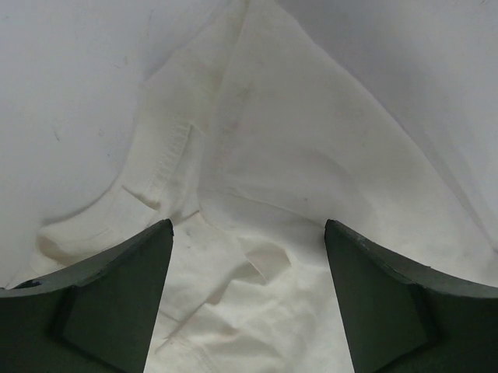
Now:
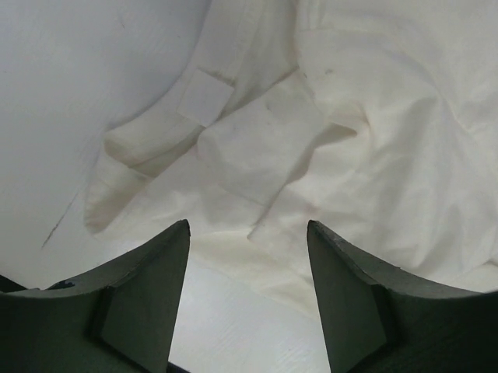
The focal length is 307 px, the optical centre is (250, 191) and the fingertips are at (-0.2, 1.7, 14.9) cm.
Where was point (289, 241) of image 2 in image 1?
[199, 360]
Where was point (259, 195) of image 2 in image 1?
[176, 310]
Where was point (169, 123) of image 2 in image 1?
[97, 229]
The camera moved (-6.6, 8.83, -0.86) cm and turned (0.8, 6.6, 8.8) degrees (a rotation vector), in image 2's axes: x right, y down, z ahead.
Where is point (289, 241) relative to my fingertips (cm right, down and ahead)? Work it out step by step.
Match in image 1: (199, 360)
Lens distortion: small
Without the rotation = (199, 360) rotated by (-0.8, -6.6, -8.8) degrees = (189, 378)
Shift in y = 378 − 241 = 137 px
Pixels from centre = 378 − 191 = 187 px
Depth = (focal length × move down − pixels from centre × move ahead) ÷ shift = (307 × 8.83 − 187 × (-0.86)) ÷ 137 = (2710.81 − (-160.82)) ÷ 137 = 2871.63 ÷ 137 = 21.0 cm
Right of the camera = (x − centre x) × depth ÷ focal length = (289 − 250) × 21.0 ÷ 307 = 2.7 cm
Down from the camera = (y − centre y) × depth ÷ focal length = (241 − 191) × 21.0 ÷ 307 = 3.4 cm
From the fingertips = (right, down, depth) − fingertips = (2.7, 3.4, 21.0) − (-0.2, 1.7, 14.9) = (2.9, 1.7, 6.1) cm
Would closing now pinch that exact spot? no
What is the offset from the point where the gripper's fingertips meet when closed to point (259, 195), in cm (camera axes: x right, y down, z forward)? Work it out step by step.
Match in image 1: (176, 310)
Lens distortion: small
Without the rotation = (176, 310) rotated by (-0.8, -6.6, -8.8) degrees = (157, 332)
Shift in y = 332 − 195 = 137 px
Pixels from centre = 332 − 191 = 141 px
Depth = (focal length × move down − pixels from centre × move ahead) ÷ shift = (307 × 8.83 − 141 × (-0.86)) ÷ 137 = (2710.81 − (-121.26)) ÷ 137 = 2832.07 ÷ 137 = 20.7 cm
Right of the camera = (x − centre x) × depth ÷ focal length = (259 − 250) × 20.7 ÷ 307 = 0.6 cm
Down from the camera = (y − centre y) × depth ÷ focal length = (195 − 191) × 20.7 ÷ 307 = 0.3 cm
From the fingertips = (right, down, depth) − fingertips = (0.6, 0.3, 20.7) − (-0.2, 1.7, 14.9) = (0.8, -1.4, 5.8) cm
Would closing now pinch that exact spot? no
